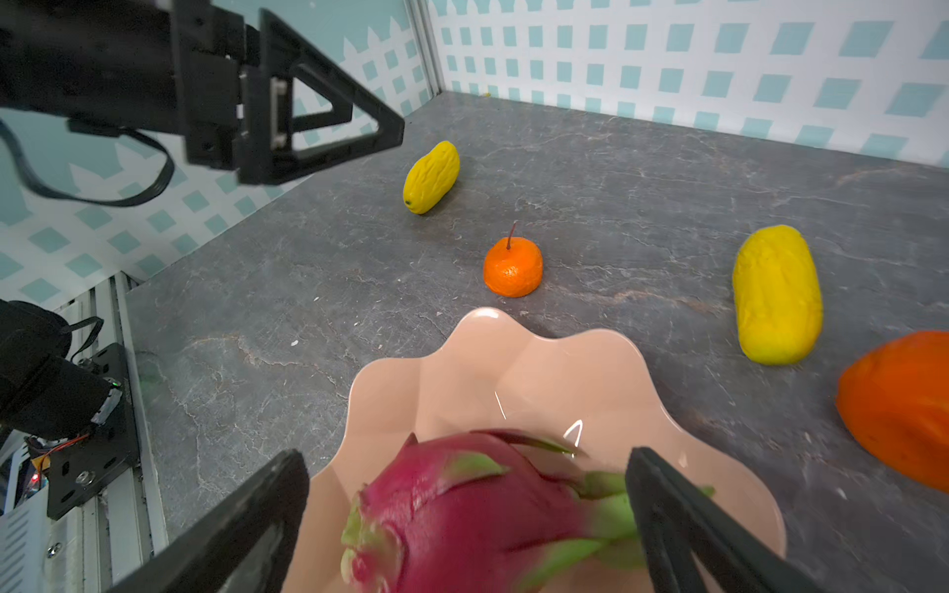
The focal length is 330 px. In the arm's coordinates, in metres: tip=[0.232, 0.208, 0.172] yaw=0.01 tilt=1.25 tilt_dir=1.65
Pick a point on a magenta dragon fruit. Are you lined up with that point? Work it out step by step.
Magenta dragon fruit: at (462, 508)
Spot straight below the gripper: (501, 533)
Gap right in the image ≈ -0.017 m
Gap up in the image ≈ 0.009 m
Image right, in the arm's axes = (cos(yaw), sin(yaw)) = (cos(0.01), sin(0.01)) = (1.000, 0.010)
Image up, in the arm's axes = (-sin(yaw), cos(yaw)) = (-0.010, 1.000)
Move = gap right × image right + gap up × image up = -0.017 × (1.000, 0.010) + 0.009 × (-0.010, 1.000) = (-0.017, 0.009) m
Goal = tip + move = (0.232, 0.208) + (-0.017, 0.009) = (0.215, 0.217) m
Distance to move = √((-0.017)² + 0.009²) = 0.019 m
Lined up (within 0.02 m)? 0.019 < 0.02, so yes
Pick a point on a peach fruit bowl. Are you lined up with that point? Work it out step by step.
Peach fruit bowl: at (488, 324)
Spot straight below the gripper: (501, 533)
Gap right in the image ≈ -0.002 m
Gap up in the image ≈ 0.128 m
Image right, in the arm's axes = (cos(yaw), sin(yaw)) = (cos(0.01), sin(0.01)) = (1.000, 0.010)
Image up, in the arm's axes = (-sin(yaw), cos(yaw)) = (-0.010, 1.000)
Move = gap right × image right + gap up × image up = -0.002 × (1.000, 0.010) + 0.128 × (-0.010, 1.000) = (-0.003, 0.128) m
Goal = tip + move = (0.232, 0.208) + (-0.003, 0.128) = (0.229, 0.336) m
Distance to move = √((-0.003)² + 0.128²) = 0.128 m
Lined up (within 0.02 m)? 0.128 ≥ 0.02, so no
